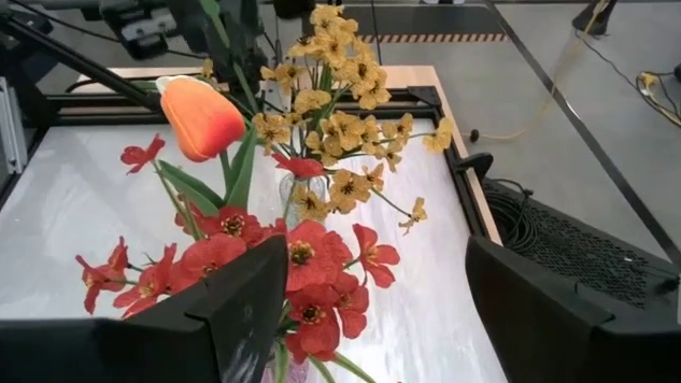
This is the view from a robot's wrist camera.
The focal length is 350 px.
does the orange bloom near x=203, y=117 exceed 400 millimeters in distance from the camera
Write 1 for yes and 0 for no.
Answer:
0
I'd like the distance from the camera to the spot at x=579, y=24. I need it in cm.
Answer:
272 centimeters
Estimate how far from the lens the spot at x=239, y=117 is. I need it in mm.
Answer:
186 millimeters
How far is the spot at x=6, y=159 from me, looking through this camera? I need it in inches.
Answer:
23 inches
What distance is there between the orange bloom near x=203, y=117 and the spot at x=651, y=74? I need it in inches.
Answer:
126 inches
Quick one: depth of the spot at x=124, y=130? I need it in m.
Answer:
0.65 meters
